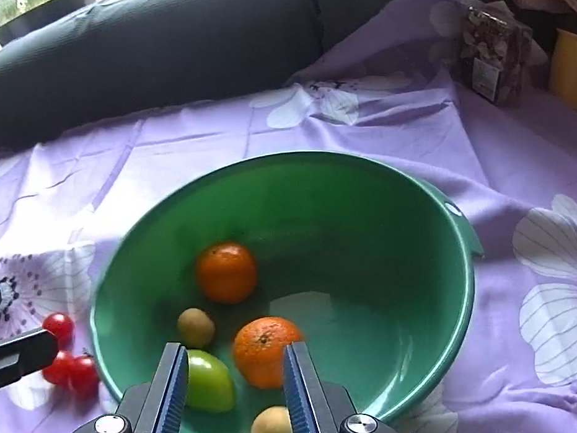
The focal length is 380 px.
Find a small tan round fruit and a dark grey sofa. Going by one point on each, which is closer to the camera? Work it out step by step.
Small tan round fruit: pixel (196, 327), depth ≈ 24.6 cm
Dark grey sofa: pixel (148, 40), depth ≈ 54.9 cm
Compare the depths: 24.6 < 54.9
Answer: small tan round fruit
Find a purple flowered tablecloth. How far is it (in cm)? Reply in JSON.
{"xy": [551, 388], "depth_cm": 17.0}
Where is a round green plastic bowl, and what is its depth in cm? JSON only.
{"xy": [402, 263], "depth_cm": 23.4}
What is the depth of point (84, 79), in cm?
59.3
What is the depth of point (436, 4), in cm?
40.3
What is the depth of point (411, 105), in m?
0.377
